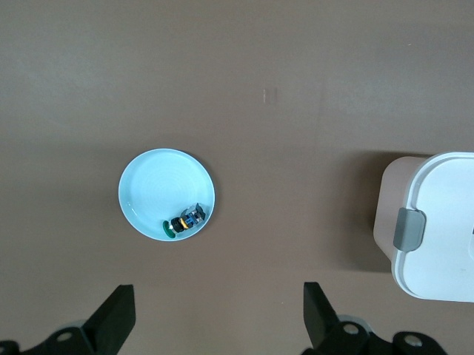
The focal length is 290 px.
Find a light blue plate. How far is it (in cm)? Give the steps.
Location: (159, 186)
Endpoints: (118, 195), (215, 195)
Apparent span = 215 - 118 = 97 px
Actual span ~ 18.9 cm
Distance from the camera = focal length * actual span / apparent span = 290 * 18.9 / 97 = 56.5 cm
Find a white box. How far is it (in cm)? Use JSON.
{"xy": [444, 222], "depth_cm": 40.8}
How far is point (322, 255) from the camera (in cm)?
60.1
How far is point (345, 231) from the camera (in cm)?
58.9
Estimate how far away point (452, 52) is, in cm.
51.2
